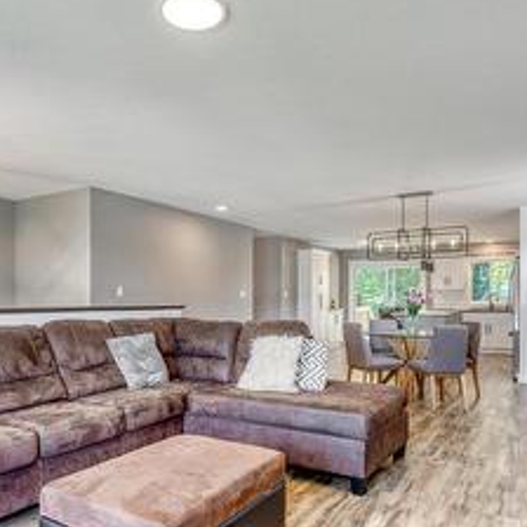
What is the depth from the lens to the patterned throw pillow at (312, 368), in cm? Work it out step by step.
Edges: (313, 338), (312, 392)
Real size across the line of sight ≈ 40.2 cm
Size in the image = √((313 - 312)² + (392 - 338)²) = 54 px
Focal length ≈ 500 px
Distance from the camera = focal length · real size / size in the image = 500 · 40.2 / 54 = 372.2 cm
